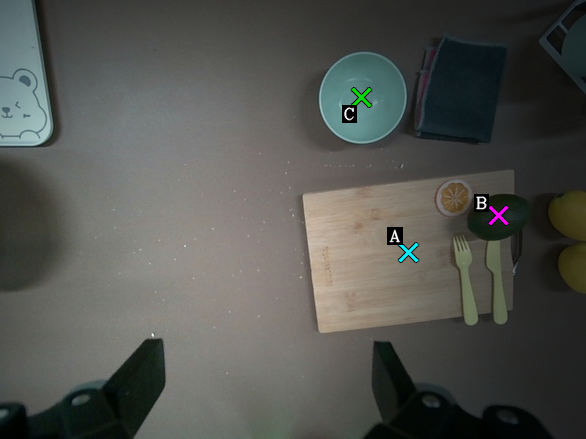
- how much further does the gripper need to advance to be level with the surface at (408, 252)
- 39.7 centimetres.
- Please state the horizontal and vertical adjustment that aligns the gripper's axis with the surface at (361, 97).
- Right 11.2 centimetres / up 19.8 centimetres.
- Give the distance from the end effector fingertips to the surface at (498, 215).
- 44.9 centimetres.
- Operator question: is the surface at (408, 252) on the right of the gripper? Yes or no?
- Yes.
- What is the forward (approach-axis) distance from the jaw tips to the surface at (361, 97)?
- 37.7 centimetres.
